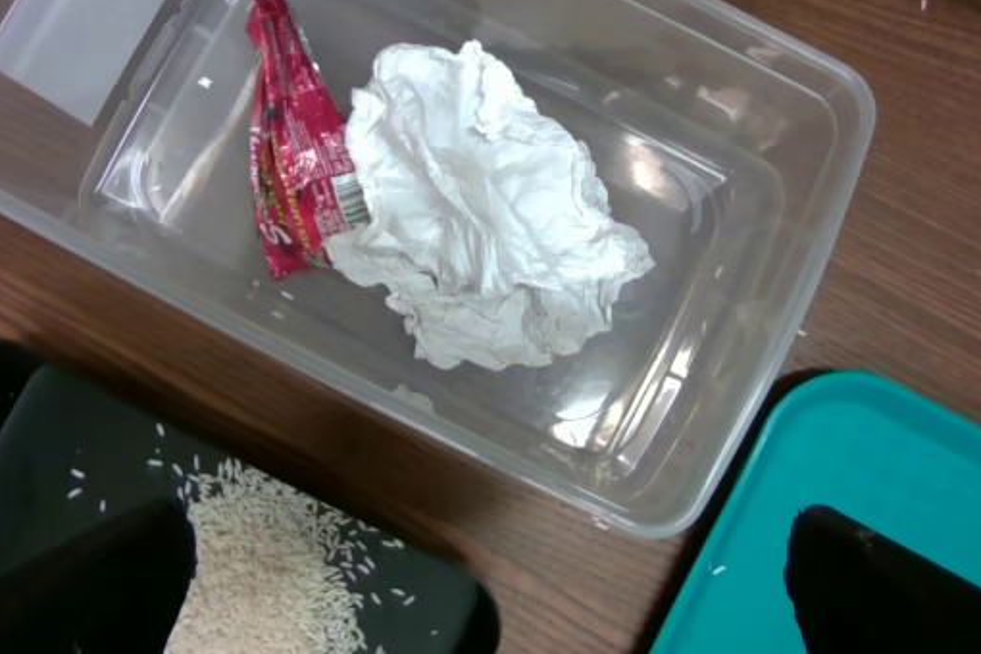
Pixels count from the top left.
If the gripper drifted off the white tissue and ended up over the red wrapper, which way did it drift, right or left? left
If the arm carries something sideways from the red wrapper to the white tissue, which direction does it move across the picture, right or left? right
